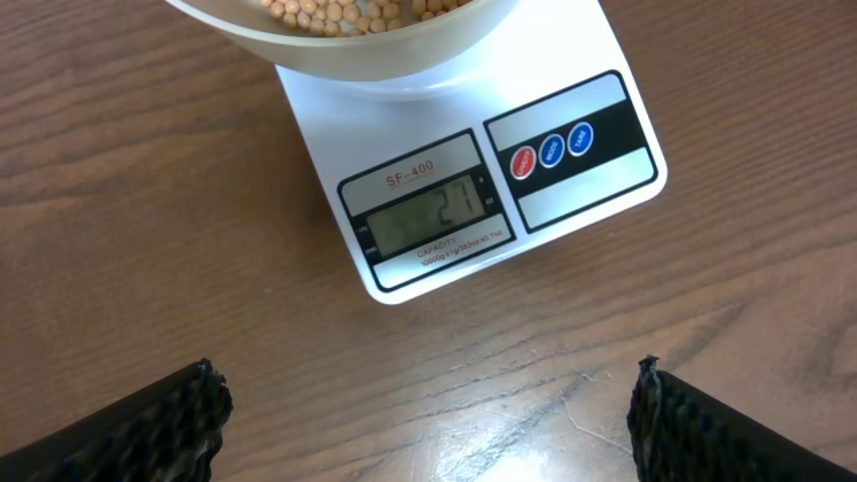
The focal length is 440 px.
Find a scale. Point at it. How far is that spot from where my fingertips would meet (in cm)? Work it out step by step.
Where the fingertips would meet: pixel (427, 395), depth ≈ 9.5 cm
Scale: pixel (484, 153), depth ≈ 19.8 cm
Forward = object depth − fingertip depth = 19.8 − 9.5 = 10.3 cm
Right of the fingertips ≈ 2.5 cm
Down from the fingertips ≈ -7.4 cm
Straight-line distance = √(forward² + right² + down²) = √(10.3² + 2.5² + (-7.4)²) = 12.9 cm
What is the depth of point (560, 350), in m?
0.210
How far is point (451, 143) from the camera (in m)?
0.198
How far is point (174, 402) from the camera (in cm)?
8.1
